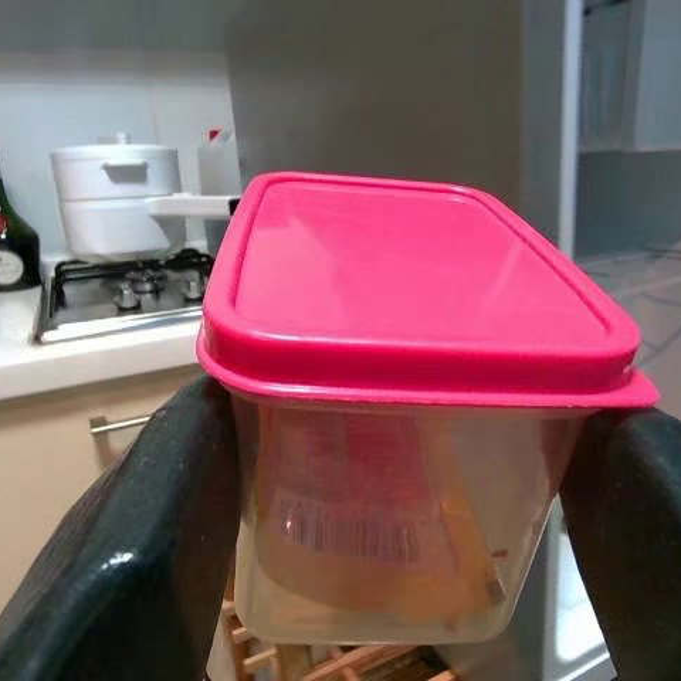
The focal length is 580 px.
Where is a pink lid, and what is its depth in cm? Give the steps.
Position in the image: (356, 290)
Endpoints: (209, 282), (613, 301)
Apparent size = √((613 − 209)² + (301 − 282)²) = 404 px
True size ≈ 6.3 cm
Depth = focal length × true size / apparent size = 580 × 6.3 / 404 = 9.0 cm
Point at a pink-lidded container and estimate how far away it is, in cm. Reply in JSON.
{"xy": [413, 355], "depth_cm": 7.2}
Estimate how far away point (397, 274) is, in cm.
9.9
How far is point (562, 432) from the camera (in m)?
0.084
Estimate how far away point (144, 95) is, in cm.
109.5
